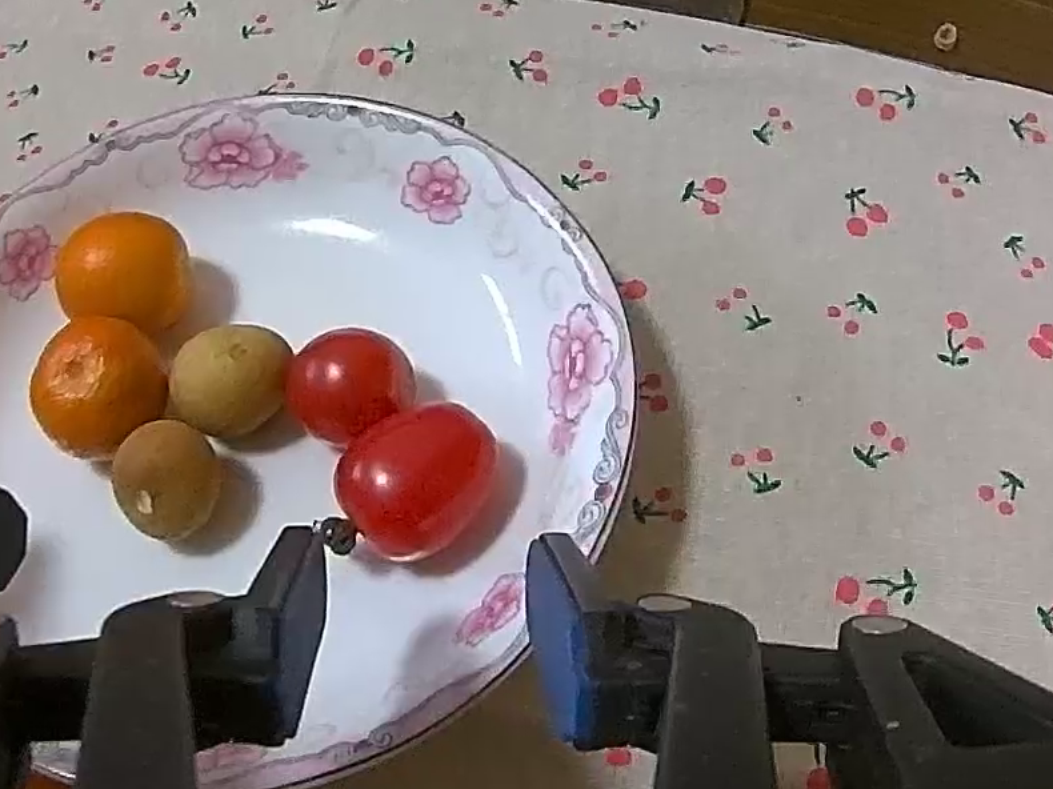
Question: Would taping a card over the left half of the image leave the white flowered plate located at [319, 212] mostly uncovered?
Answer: no

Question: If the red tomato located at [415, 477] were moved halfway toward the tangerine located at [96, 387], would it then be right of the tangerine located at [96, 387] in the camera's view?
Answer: yes

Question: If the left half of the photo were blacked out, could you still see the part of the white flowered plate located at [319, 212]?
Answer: no

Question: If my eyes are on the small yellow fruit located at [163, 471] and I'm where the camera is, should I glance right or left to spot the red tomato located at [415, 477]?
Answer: right

